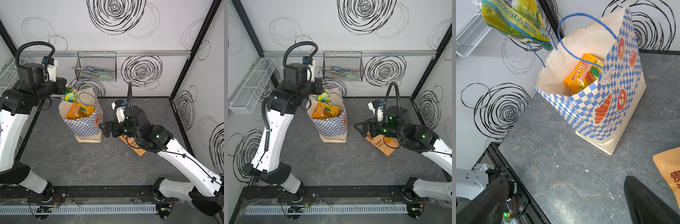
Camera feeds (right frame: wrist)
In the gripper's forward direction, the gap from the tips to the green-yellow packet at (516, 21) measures 142 mm.
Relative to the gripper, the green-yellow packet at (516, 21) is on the left.
